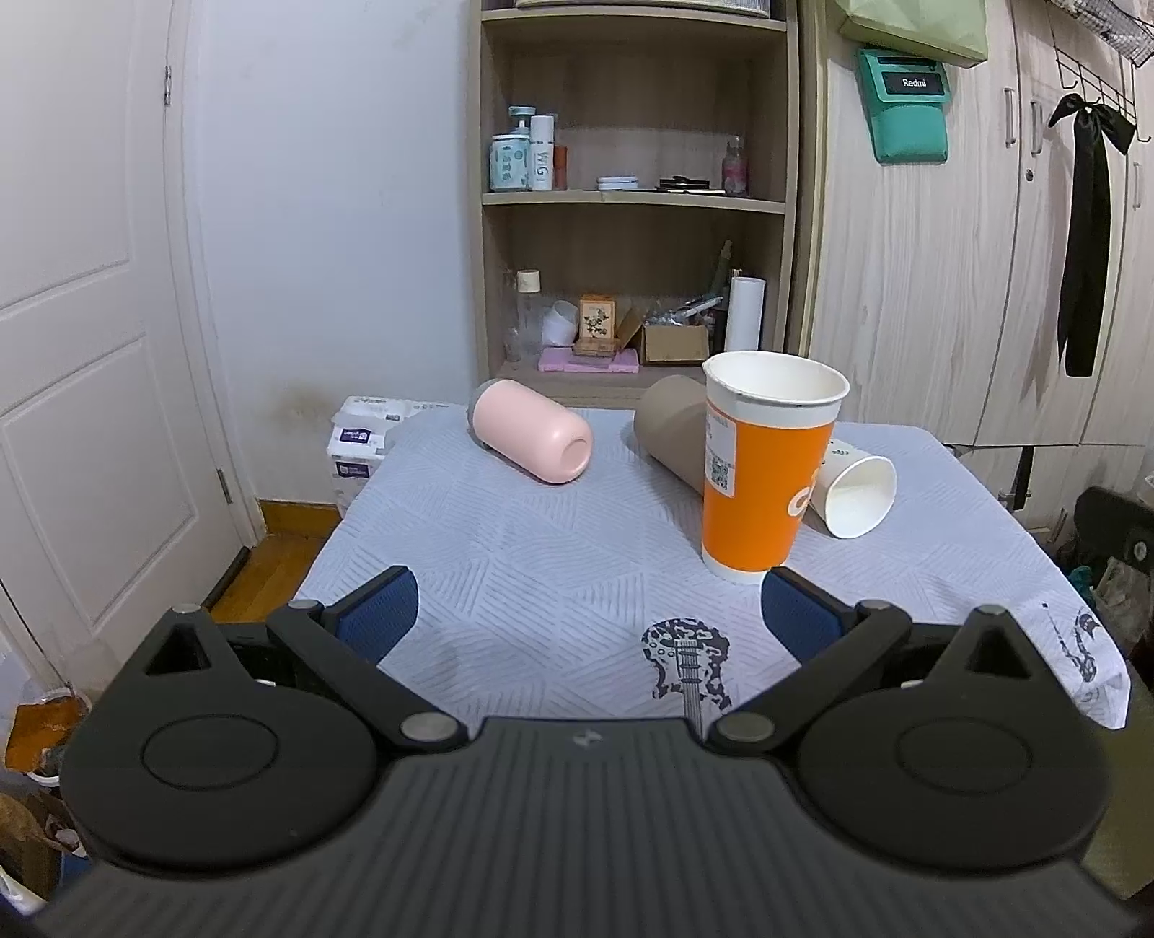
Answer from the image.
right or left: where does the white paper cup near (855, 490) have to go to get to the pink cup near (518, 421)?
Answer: left
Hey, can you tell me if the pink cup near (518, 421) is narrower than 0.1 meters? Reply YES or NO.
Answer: YES
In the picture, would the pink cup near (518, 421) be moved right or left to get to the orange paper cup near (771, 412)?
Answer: right
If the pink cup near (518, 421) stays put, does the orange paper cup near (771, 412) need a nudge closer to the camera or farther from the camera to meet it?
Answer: farther
